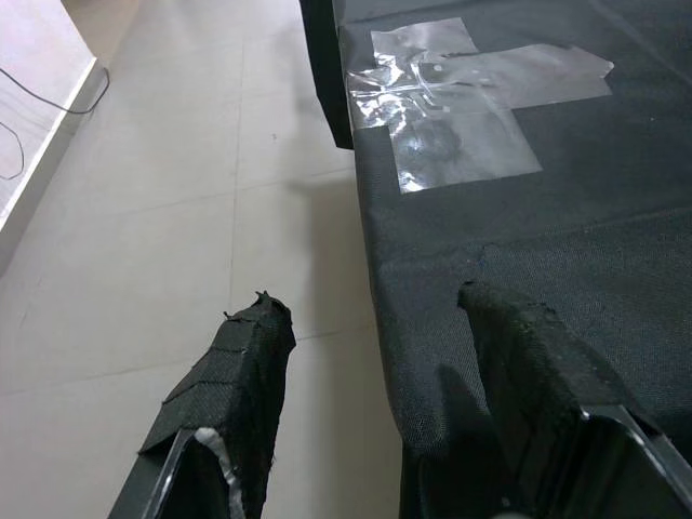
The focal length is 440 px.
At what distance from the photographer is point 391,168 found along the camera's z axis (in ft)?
0.648

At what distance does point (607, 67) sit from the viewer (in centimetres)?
21.3

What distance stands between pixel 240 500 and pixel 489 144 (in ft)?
0.572

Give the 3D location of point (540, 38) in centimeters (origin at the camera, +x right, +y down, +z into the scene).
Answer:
(10.2, -12.2, 24.0)

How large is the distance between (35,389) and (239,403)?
1.149 m

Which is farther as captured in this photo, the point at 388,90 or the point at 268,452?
the point at 388,90

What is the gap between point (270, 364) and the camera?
0.087 metres

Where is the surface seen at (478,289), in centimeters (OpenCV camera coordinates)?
(3.3, 0.7, 11.5)

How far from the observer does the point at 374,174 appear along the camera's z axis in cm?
19.7

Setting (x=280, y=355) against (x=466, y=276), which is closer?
(x=280, y=355)

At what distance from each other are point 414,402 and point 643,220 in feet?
0.350

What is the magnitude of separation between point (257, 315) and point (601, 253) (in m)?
0.124

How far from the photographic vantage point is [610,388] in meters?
0.063

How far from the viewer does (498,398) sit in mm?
86

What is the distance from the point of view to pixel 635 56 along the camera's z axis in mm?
215

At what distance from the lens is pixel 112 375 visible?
0.957m

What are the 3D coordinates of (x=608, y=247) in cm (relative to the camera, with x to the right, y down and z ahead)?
(8.9, -0.5, 15.4)

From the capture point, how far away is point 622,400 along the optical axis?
6.2cm

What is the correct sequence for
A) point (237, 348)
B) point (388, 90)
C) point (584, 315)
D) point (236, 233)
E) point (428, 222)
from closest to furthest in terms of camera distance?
point (237, 348) → point (584, 315) → point (428, 222) → point (388, 90) → point (236, 233)

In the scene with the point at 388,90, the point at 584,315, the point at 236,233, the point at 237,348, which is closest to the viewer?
the point at 237,348

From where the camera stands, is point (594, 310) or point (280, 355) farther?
point (594, 310)

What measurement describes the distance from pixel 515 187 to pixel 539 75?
0.256ft

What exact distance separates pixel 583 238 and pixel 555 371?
0.108 m
